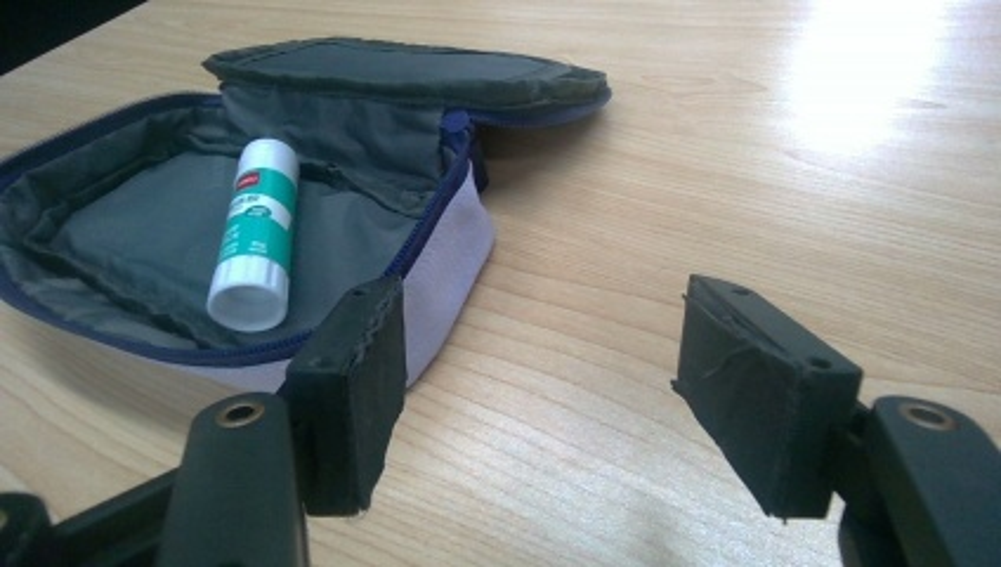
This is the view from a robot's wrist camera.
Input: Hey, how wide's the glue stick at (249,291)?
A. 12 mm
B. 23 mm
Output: B
